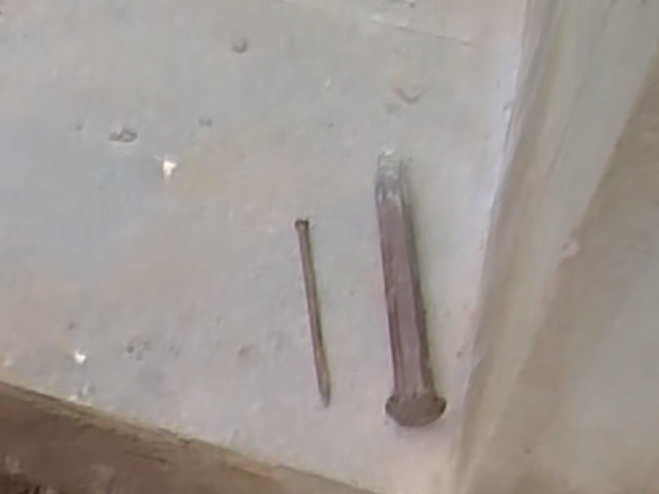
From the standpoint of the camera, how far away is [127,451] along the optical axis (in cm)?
40.2

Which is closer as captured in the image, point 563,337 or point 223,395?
point 563,337

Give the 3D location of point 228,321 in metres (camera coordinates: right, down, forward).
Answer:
(-0.046, 0.034, 0.416)

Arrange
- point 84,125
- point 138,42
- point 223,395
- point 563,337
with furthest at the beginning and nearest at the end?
1. point 138,42
2. point 84,125
3. point 223,395
4. point 563,337

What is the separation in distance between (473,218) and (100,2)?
276 mm

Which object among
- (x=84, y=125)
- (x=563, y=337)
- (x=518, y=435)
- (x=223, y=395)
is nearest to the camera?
(x=563, y=337)

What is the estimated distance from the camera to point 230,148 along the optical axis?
0.484 meters

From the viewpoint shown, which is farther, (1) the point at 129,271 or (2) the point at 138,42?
(2) the point at 138,42

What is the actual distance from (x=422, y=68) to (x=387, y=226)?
0.474ft

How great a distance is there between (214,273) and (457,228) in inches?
4.86

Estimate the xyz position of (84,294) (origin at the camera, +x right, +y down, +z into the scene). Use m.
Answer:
(-0.113, 0.022, 0.423)

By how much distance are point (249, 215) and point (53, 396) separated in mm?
131

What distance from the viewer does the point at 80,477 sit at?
0.432 m

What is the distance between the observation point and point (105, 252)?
442 millimetres

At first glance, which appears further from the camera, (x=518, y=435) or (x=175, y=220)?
(x=175, y=220)

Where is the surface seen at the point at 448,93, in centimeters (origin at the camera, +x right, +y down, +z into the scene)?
(6.9, -8.9, 53.7)

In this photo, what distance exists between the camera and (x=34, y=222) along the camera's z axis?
45.0 cm

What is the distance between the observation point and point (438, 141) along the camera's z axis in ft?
1.650

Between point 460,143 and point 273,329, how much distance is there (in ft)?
0.527

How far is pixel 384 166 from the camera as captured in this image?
0.475 meters

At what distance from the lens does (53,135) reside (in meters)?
0.482

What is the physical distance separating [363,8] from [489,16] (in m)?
0.081

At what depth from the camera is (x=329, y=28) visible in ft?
1.837
